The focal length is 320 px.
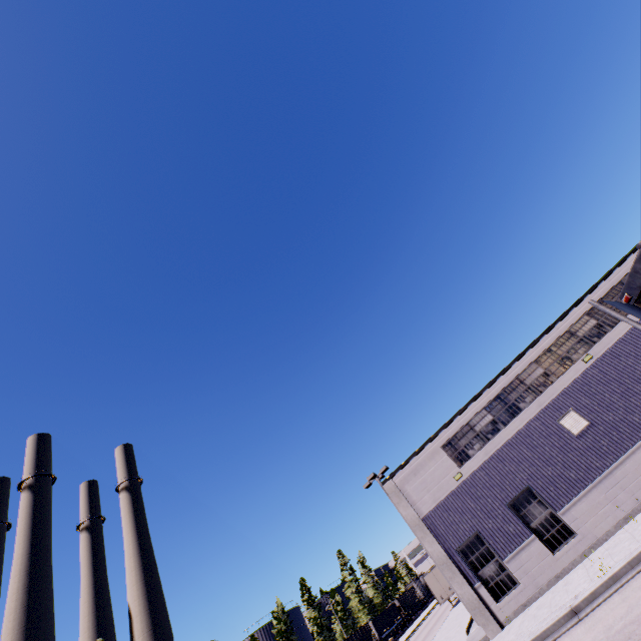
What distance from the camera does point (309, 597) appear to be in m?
71.5

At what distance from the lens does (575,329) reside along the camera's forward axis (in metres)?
18.2

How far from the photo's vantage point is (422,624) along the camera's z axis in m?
47.7

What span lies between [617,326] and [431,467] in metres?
12.7

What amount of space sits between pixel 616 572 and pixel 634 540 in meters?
2.03

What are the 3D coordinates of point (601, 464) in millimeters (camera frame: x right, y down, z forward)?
(13388, 6849, 15273)

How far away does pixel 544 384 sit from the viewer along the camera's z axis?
1784 centimetres

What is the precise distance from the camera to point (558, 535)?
1510 cm

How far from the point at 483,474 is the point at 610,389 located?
303 inches

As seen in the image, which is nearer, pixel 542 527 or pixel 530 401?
pixel 542 527

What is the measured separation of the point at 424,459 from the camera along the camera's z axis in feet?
62.7

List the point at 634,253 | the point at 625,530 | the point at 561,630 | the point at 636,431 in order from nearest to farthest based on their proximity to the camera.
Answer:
the point at 561,630
the point at 625,530
the point at 636,431
the point at 634,253

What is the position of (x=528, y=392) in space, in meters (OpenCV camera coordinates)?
(11.70, 4.03, 18.05)

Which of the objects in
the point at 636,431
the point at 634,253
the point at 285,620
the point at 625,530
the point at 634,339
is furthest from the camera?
the point at 285,620

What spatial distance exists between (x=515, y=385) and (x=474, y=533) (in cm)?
822

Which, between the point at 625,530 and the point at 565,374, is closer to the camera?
the point at 625,530

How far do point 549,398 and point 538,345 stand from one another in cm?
307

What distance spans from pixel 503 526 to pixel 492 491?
5.12 ft

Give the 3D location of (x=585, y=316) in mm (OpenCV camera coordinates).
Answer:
(15046, -199, 18203)

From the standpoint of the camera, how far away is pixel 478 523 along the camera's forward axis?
16.6 m

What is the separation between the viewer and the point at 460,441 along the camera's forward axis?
18.7 metres

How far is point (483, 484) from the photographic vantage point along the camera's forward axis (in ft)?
56.4

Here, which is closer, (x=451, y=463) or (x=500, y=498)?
(x=500, y=498)
